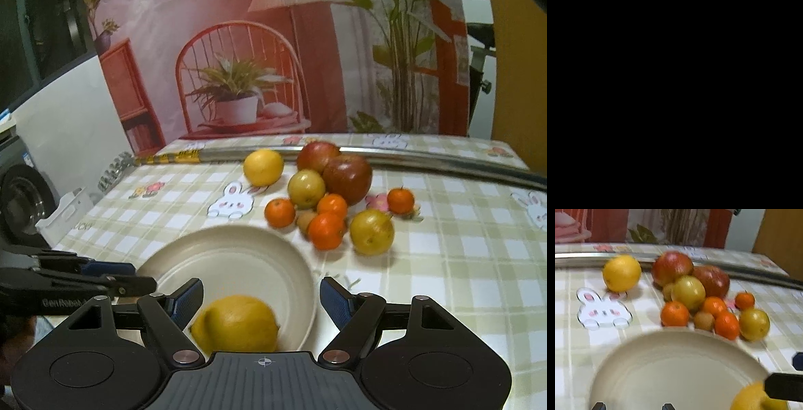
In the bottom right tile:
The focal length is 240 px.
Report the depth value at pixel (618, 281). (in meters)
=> 0.328 meters
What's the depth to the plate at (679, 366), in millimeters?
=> 251 millimeters
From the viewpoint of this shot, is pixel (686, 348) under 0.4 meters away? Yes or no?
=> yes
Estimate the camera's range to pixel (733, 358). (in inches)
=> 10.6 inches
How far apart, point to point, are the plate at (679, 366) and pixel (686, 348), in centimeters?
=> 2.5 centimeters
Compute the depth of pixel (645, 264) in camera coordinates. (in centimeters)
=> 42.4 centimeters
